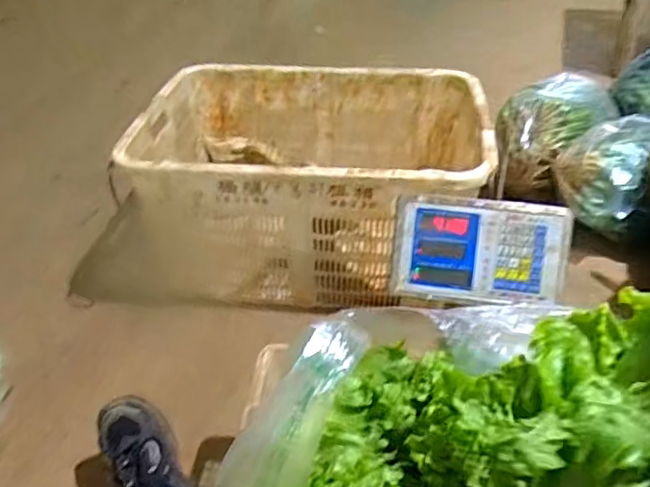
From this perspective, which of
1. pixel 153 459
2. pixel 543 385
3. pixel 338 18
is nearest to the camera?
pixel 543 385

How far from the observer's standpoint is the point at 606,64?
2.332m

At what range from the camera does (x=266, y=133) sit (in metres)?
1.382

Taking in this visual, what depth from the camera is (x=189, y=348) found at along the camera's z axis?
1106 mm

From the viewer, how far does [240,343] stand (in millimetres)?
1084

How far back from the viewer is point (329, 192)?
3.185ft

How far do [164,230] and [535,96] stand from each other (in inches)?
37.30

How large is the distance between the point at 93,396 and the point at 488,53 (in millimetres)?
2140

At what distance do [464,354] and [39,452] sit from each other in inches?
30.33

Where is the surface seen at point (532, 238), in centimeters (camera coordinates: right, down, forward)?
(28.8, -0.7, 77.6)

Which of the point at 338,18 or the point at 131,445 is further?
the point at 338,18

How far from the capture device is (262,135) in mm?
1381

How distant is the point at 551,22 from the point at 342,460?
7.668ft

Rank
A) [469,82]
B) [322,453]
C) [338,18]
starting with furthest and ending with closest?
[338,18]
[469,82]
[322,453]

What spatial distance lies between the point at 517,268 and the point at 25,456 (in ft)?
2.787

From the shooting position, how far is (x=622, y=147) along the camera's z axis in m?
1.224

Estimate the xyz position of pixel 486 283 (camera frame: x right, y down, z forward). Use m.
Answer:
(0.228, 0.056, 0.786)

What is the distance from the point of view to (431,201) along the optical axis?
2.581 feet

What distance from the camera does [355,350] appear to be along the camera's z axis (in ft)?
1.395

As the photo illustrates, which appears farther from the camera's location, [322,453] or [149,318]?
[149,318]

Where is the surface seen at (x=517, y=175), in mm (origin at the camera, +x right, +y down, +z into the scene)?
(484, -172, 1407)

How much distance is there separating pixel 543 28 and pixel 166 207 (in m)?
1.990

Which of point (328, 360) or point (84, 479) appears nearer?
point (328, 360)
